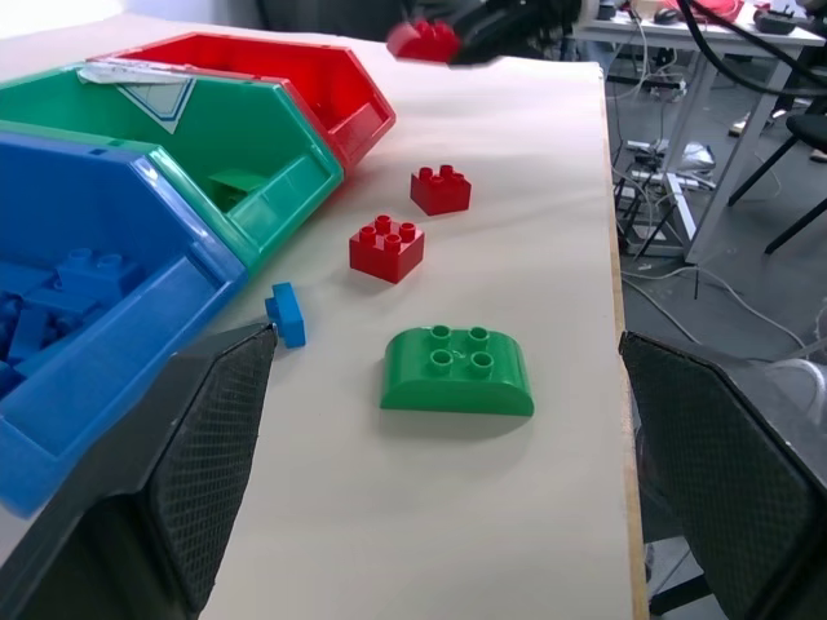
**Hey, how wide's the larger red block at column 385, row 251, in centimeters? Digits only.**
4.2

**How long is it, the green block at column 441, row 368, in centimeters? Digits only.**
6.0

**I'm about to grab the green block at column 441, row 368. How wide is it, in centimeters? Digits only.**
3.6

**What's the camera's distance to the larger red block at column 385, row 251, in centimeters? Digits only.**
27.7

